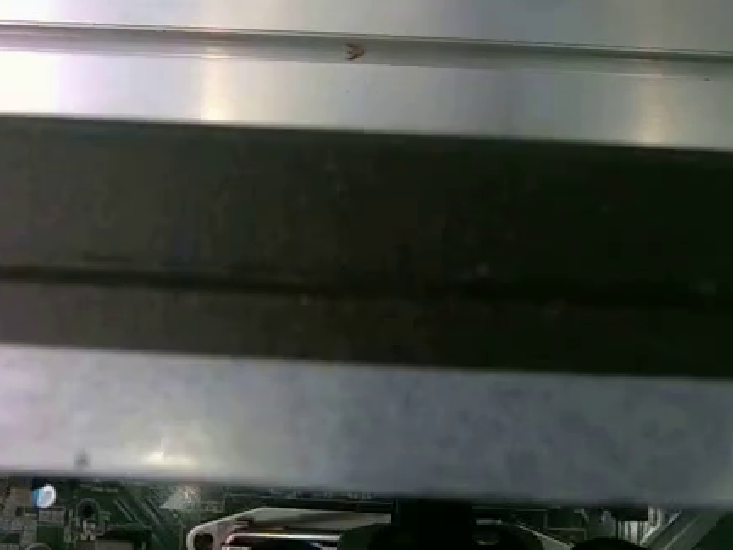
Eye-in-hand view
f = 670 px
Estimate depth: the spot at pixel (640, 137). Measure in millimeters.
214 mm.
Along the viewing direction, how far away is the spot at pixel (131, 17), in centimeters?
21.8 cm.
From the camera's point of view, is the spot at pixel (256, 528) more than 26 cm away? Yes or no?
No.
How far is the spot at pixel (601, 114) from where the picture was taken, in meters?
0.215 m.
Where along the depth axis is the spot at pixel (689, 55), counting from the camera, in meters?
0.211 m.
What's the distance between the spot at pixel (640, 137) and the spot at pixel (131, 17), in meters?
0.172 m.
